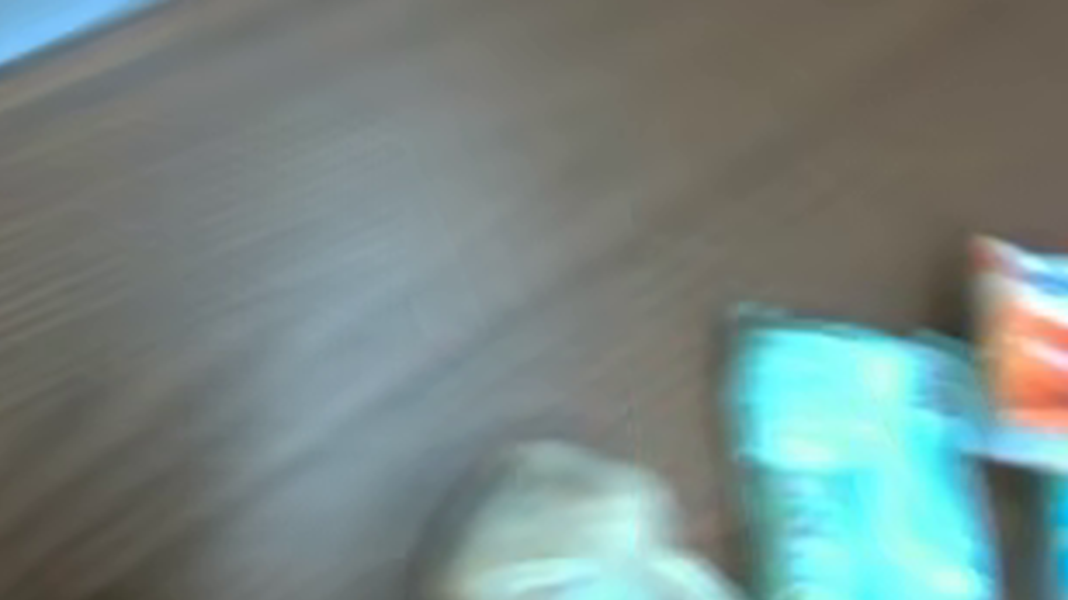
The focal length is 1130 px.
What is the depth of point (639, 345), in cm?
37.1
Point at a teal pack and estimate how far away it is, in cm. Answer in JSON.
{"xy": [858, 400], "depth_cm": 35.7}
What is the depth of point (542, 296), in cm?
36.9
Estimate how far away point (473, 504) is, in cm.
35.5
